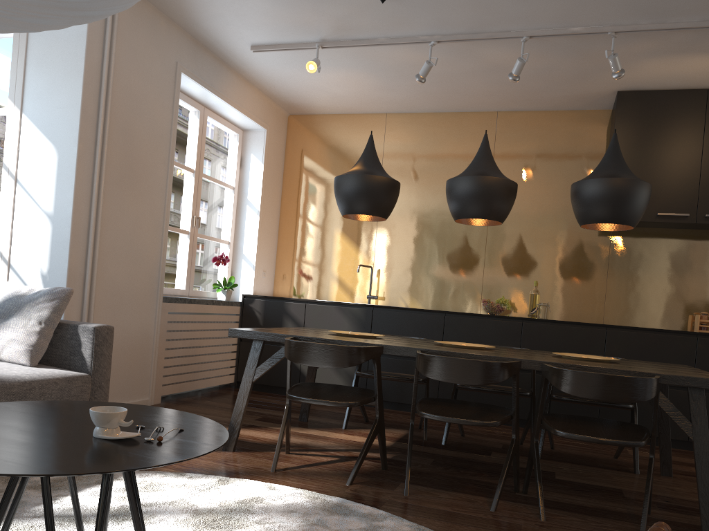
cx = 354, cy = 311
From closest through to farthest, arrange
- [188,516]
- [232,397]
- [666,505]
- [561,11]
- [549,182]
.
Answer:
[188,516] → [666,505] → [561,11] → [232,397] → [549,182]

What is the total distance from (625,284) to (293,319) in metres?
2.94

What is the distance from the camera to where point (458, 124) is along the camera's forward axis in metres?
5.81

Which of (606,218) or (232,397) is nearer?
(606,218)

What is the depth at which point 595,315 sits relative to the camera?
5.41 m

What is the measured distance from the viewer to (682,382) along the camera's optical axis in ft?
8.92

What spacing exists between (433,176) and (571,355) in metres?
2.87

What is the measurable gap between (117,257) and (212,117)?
77.3 inches

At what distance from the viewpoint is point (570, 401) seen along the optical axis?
3.92 m

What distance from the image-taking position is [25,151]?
3.78 metres

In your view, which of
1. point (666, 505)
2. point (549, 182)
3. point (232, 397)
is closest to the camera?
point (666, 505)

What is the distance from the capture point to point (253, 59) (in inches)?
196

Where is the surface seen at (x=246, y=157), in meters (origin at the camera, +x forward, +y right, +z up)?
(5.97, -1.06, 1.51)

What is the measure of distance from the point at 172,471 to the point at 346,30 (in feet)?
10.4

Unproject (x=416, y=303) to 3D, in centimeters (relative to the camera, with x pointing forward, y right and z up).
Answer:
(591, 60, 7)

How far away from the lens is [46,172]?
3.73m

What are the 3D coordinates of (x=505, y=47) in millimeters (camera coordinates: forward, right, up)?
(4350, 1075, 1879)

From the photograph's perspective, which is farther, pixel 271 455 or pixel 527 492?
pixel 271 455

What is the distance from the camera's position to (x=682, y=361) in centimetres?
456

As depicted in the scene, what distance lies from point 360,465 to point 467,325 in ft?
7.61

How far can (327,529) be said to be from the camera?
231 centimetres

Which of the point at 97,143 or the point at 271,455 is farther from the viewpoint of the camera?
the point at 97,143

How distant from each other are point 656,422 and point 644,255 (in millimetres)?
2988
